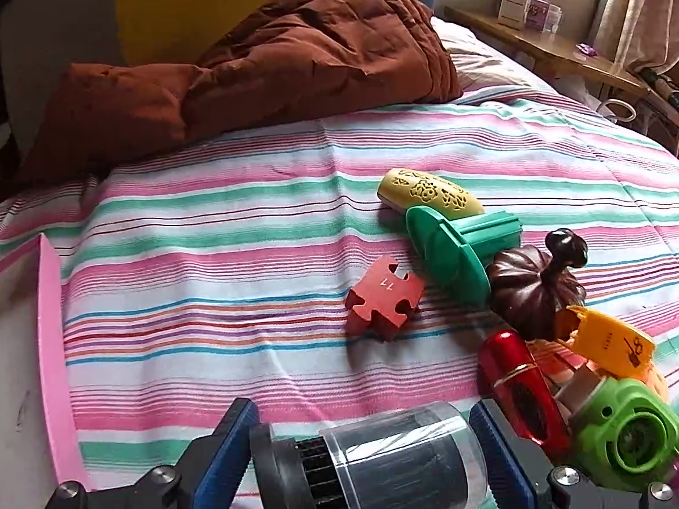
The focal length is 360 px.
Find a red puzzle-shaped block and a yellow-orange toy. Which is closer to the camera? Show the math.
Red puzzle-shaped block: at (384, 297), depth ≈ 18.3 cm
Yellow-orange toy: at (610, 343), depth ≈ 14.2 cm
Depths: 14.2 < 18.3
Closer to the camera: yellow-orange toy
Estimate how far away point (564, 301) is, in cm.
17.1
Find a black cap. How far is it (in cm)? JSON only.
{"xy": [367, 485], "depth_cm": 8.3}
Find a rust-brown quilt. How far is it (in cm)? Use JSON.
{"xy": [262, 65], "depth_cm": 25.8}
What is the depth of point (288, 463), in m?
0.081
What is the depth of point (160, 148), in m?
0.257
